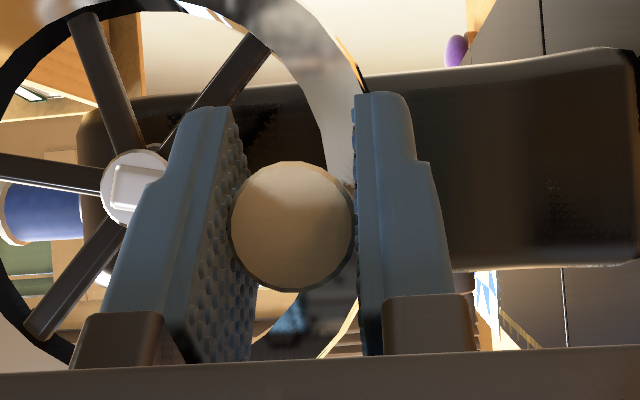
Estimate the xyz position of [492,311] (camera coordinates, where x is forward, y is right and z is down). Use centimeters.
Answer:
(45.5, 13.4, 8.7)

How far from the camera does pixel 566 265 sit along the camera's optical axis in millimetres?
184

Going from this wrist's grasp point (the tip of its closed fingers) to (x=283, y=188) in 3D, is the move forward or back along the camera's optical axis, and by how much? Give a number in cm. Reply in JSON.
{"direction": "back", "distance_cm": 2.6}

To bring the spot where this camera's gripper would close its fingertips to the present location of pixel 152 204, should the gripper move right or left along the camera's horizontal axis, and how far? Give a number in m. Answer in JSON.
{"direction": "left", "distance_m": 0.025}

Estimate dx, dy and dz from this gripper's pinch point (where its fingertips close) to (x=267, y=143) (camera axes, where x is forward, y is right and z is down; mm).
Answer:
(56, -13, -11)

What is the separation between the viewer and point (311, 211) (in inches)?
4.12

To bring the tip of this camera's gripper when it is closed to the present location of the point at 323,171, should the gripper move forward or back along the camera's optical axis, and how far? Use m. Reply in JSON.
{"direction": "back", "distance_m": 0.026}

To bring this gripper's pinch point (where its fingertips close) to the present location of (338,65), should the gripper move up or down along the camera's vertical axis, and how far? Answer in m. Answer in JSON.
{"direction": "up", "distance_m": 0.028}

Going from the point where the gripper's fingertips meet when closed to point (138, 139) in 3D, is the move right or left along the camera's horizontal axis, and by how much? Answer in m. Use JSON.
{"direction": "left", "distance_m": 0.047}

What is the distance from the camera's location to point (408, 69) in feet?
5.106

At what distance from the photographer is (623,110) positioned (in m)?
0.168

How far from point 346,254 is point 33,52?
120 mm

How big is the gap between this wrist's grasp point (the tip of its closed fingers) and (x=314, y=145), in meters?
0.056

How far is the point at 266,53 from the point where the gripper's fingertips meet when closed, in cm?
4.4

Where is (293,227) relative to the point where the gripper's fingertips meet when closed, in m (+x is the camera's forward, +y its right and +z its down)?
(-0.026, -0.001, 0.012)

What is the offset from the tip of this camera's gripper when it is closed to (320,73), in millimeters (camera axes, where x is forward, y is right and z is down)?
(22, 4, -26)

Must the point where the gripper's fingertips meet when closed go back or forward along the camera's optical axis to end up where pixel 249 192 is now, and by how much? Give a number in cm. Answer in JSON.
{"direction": "back", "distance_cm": 2.5}

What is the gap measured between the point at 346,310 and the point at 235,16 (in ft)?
0.271

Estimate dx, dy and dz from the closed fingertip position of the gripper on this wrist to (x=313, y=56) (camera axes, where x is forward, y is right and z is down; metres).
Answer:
(0.022, 0.002, -0.030)

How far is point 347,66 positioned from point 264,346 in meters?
0.076
